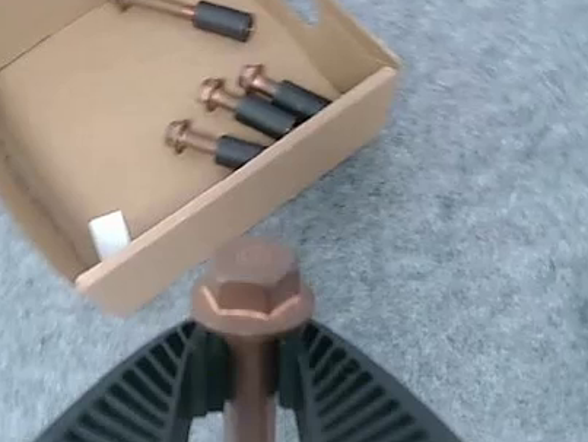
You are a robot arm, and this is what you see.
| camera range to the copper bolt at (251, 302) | 4 in |
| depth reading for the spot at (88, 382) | 13 in |
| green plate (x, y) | green plate not found |
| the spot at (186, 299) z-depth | 14 in |
